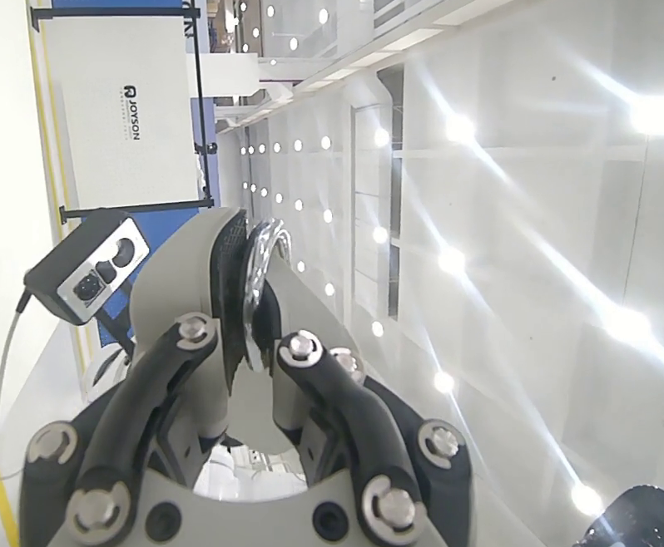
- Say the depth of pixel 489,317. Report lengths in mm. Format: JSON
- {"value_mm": 7489}
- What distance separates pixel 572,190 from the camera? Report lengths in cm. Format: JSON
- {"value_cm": 630.8}
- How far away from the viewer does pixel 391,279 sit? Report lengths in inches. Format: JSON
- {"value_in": 344.0}
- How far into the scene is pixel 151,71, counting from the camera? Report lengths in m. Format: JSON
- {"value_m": 2.761}
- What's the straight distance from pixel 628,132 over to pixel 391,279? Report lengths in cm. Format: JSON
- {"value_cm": 452.8}
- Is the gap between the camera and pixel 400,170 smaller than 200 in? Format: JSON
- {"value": false}
